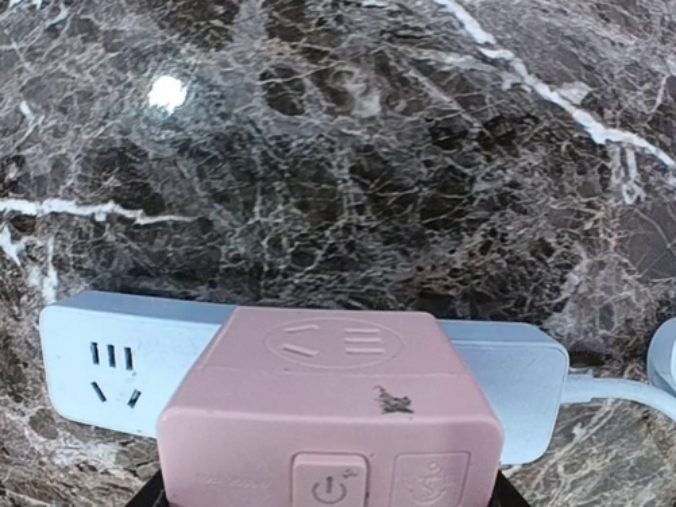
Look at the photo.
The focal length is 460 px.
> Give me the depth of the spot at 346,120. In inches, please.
5.9
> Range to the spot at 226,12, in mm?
146
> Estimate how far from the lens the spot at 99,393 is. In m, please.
0.133
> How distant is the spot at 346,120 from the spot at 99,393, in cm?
12.2
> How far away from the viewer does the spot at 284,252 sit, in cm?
15.6
